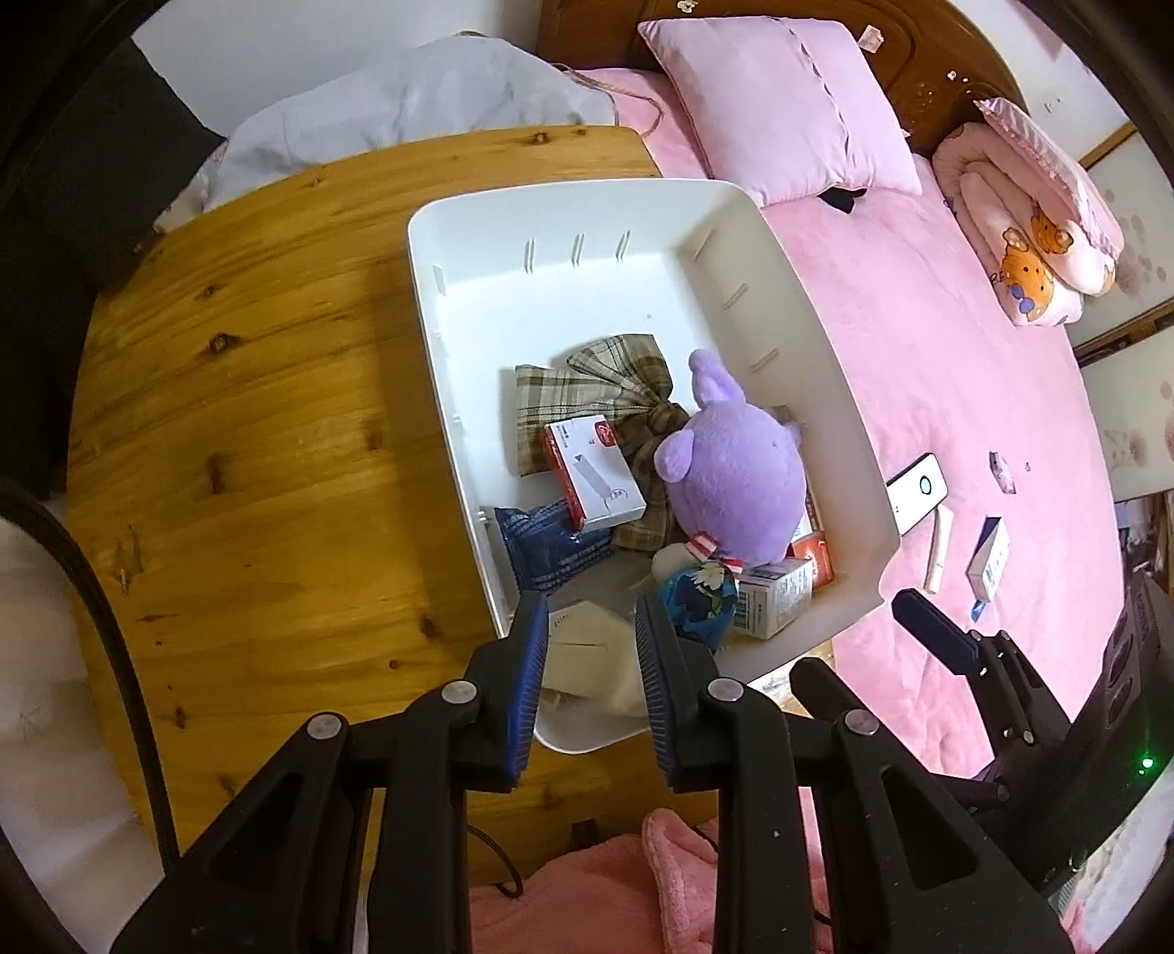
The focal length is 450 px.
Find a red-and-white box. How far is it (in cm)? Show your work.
Location: (595, 469)
Endpoints: (561, 484), (624, 459)
Apparent size = sqrt((624 - 561)^2 + (484 - 459)^2) = 68 px
Actual size: about 3.8 cm
Distance from the camera = focal length * actual size / apparent size = 450 * 3.8 / 68 = 25.1 cm
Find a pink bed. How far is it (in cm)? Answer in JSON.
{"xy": [954, 366], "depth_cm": 55.6}
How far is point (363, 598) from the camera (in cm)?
25.5
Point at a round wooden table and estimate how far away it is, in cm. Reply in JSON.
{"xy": [257, 439], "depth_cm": 25.7}
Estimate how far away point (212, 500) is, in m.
0.243
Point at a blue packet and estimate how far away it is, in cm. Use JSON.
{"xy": [551, 546], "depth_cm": 24.6}
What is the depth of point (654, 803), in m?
0.259
